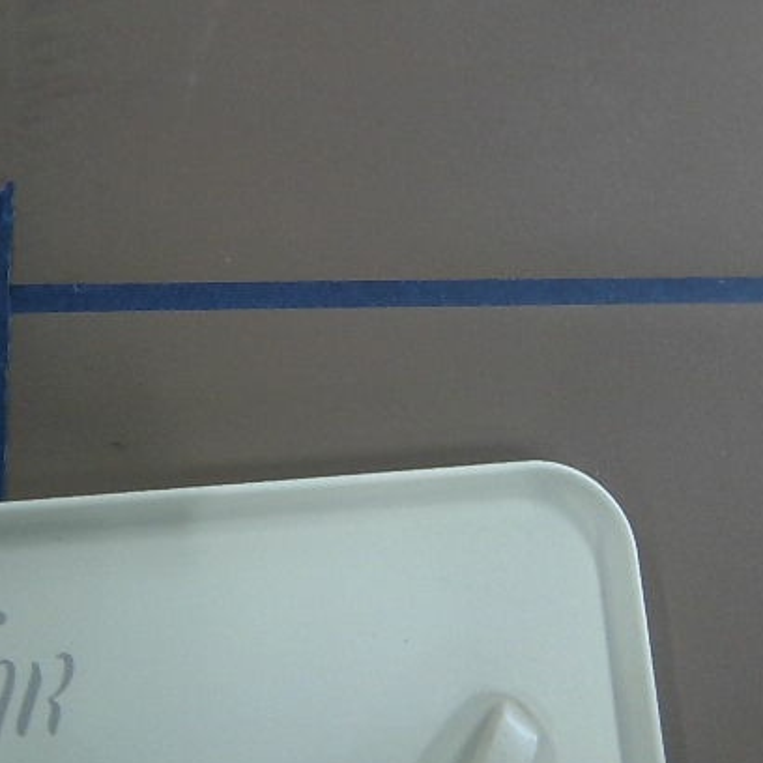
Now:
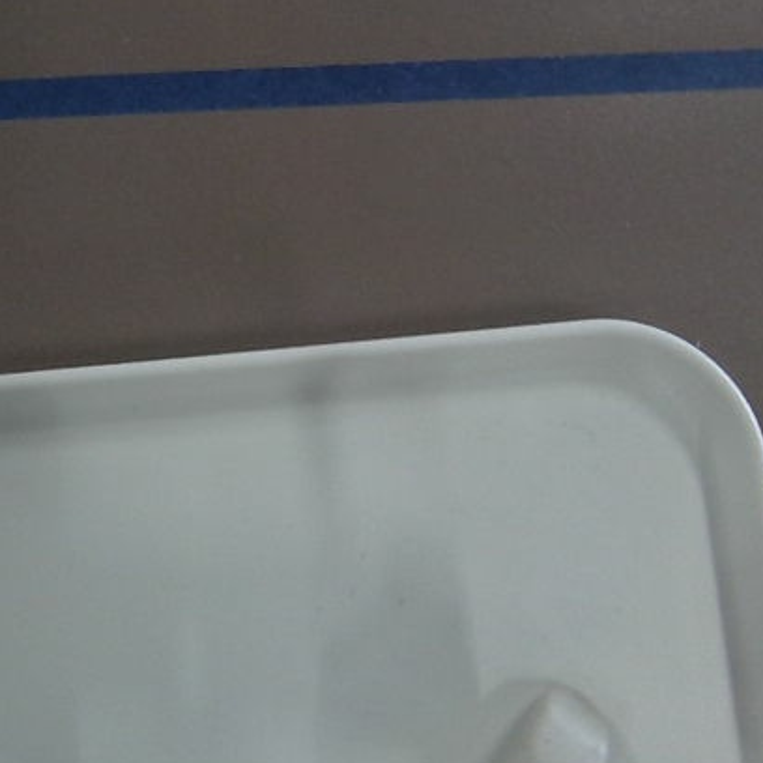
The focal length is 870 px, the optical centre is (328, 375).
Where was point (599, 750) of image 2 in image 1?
[533, 739]
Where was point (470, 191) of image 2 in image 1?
[452, 368]
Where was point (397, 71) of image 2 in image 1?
[406, 287]
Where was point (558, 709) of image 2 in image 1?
[509, 712]
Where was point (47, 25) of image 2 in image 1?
[174, 247]
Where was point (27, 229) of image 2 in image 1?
[160, 386]
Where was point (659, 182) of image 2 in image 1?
[573, 365]
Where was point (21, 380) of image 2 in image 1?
[165, 493]
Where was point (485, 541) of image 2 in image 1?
[460, 601]
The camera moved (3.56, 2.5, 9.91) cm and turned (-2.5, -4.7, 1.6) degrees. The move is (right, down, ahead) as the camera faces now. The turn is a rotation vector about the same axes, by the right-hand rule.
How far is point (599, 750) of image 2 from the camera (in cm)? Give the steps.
In image 1: (533, 739)
Lens distortion: small
With the camera's turn undone = (533, 739) rotated by (2.5, 4.7, -1.6) degrees = (615, 696)
Parallax in y = 696 - 750 = -54 px
Pixels from centre = 696 - 375 = 321 px
Depth = (focal length * move down - pixels from centre * move ahead) / parallax = (870 * 2.5 - 321 * 9.91) / (-54) = (2175 - 3181.11) / (-54) = -1006.11 / (-54) = 18.6 cm
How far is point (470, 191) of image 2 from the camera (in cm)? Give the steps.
In image 1: (452, 368)
Lens distortion: small
With the camera's turn undone = (452, 368) rotated by (2.5, 4.7, -1.6) degrees = (525, 325)
Parallax in y = 325 - 191 = 134 px
Pixels from centre = 325 - 375 = -50 px
Depth = (focal length * move down - pixels from centre * move ahead) / parallax = (870 * 2.5 - (-50) * 9.91) / 134 = (2175 - (-495.5)) / 134 = 2670.5 / 134 = 19.9 cm
